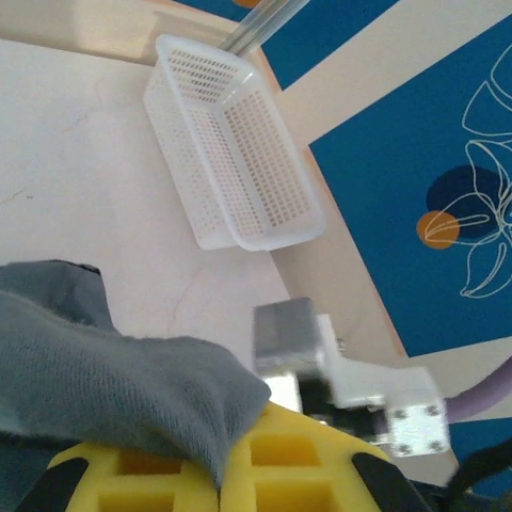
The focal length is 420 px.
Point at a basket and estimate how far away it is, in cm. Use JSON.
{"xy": [235, 149], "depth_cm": 80.1}
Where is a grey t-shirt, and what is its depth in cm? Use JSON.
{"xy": [32, 352], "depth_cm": 7.0}
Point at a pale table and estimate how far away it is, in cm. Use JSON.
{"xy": [0, 128], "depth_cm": 49.0}
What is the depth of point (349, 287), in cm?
76.5
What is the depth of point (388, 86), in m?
0.659
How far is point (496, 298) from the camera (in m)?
0.623
